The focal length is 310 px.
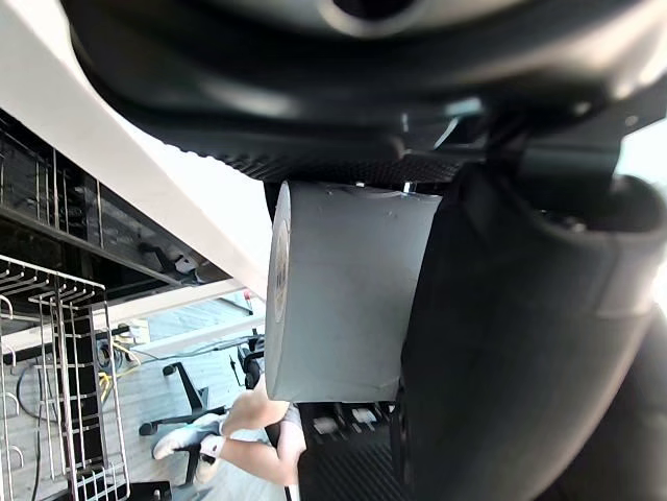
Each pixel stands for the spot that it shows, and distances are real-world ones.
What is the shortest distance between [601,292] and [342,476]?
4.76 inches

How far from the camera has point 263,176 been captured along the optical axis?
10.3cm

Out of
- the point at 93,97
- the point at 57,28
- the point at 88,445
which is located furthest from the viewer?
the point at 88,445

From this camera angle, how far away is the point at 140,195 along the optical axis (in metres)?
0.224

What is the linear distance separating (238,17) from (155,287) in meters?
0.619

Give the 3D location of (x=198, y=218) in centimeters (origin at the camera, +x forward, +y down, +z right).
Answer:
(27.7, -4.2, -13.3)

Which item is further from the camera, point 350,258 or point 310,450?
point 310,450

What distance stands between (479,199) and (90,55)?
2.46 inches

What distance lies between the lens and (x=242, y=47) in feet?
0.140

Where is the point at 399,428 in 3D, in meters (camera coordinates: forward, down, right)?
(0.082, 0.043, 0.014)

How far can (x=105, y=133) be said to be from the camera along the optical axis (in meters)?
0.166

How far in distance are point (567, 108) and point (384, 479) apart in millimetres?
137

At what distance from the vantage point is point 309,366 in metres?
0.085

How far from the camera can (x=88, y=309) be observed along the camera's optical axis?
0.522 meters

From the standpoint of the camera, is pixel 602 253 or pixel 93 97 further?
pixel 93 97

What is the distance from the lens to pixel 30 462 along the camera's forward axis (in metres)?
0.804

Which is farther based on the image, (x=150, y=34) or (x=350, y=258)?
(x=350, y=258)

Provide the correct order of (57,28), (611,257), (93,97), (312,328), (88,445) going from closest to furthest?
1. (611,257)
2. (312,328)
3. (57,28)
4. (93,97)
5. (88,445)

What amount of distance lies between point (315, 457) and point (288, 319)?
8.0cm

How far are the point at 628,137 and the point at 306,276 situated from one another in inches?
2.62

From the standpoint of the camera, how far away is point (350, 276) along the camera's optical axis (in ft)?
0.271

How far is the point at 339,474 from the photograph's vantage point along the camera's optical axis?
0.125 m

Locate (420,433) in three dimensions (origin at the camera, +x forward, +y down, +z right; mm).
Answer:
(64, 34, 15)
